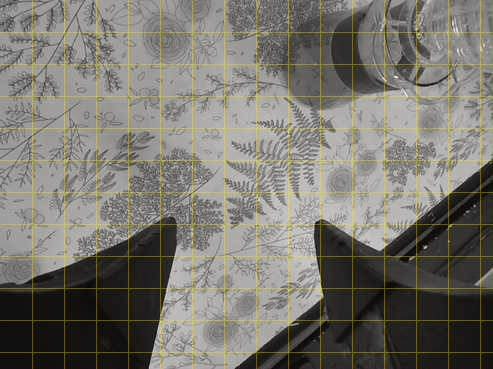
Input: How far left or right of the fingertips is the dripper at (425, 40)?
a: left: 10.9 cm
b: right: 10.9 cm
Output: b
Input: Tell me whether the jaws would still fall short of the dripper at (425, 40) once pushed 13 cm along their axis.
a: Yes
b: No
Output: b
